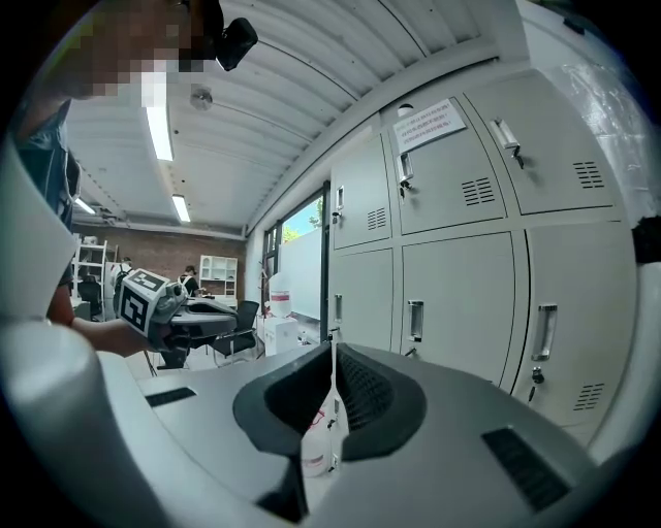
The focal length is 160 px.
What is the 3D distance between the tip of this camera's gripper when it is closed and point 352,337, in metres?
0.482

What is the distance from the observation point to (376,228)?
19.52 inches

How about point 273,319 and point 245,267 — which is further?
point 245,267

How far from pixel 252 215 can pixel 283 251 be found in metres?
1.741

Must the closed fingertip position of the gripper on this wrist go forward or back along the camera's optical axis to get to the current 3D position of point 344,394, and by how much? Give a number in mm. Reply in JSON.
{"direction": "back", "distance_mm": 25}

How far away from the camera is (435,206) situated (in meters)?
0.351

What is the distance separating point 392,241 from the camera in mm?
447

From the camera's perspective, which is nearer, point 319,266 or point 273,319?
point 273,319

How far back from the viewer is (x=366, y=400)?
6.3 centimetres

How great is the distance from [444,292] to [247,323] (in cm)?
238.5

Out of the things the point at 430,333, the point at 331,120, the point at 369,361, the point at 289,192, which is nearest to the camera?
the point at 369,361

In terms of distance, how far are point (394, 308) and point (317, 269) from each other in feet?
6.049

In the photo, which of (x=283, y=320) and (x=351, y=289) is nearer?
(x=351, y=289)

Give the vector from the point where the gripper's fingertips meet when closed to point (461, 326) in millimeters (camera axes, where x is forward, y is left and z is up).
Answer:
(177, -301, -89)

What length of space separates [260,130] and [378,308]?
7.388 feet

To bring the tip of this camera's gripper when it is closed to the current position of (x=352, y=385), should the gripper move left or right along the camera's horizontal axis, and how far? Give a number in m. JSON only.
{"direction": "right", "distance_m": 0.018}

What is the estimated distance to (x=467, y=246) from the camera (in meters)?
0.290

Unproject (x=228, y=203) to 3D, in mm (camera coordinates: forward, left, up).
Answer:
(3187, 2476, 1452)

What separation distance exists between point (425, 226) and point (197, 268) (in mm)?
5697

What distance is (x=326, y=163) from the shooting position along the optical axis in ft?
5.549

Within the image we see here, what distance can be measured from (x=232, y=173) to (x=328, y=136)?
5.955ft

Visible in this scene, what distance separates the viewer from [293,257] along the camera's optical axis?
9.401ft

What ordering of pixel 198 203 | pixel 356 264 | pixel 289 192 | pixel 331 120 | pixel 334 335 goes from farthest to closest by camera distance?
pixel 198 203
pixel 289 192
pixel 331 120
pixel 334 335
pixel 356 264

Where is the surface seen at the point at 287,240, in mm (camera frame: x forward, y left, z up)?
(3220, 954, 501)

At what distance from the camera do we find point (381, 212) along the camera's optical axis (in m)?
0.484

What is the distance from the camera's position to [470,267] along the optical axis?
0.283m

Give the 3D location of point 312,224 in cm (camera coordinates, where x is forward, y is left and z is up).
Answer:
(249.7, 33.0, 65.8)
